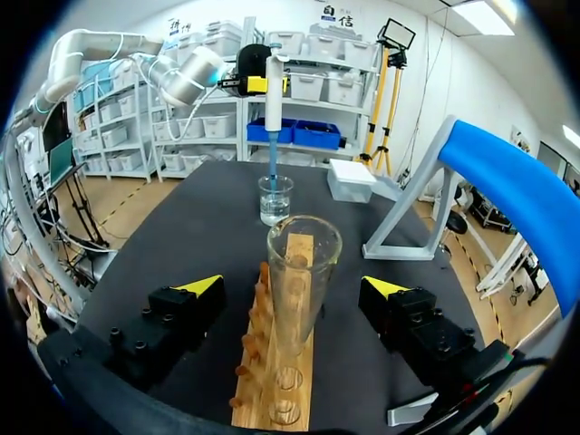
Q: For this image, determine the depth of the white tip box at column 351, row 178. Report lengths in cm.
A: Roughly 44.1 cm
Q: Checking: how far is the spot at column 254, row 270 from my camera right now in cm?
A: Roughly 28.4 cm
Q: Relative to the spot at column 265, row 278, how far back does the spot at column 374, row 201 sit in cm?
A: Roughly 23.0 cm
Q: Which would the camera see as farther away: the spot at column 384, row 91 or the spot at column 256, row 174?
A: The spot at column 384, row 91
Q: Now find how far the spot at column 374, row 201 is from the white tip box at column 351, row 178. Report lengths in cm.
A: Roughly 10.5 cm
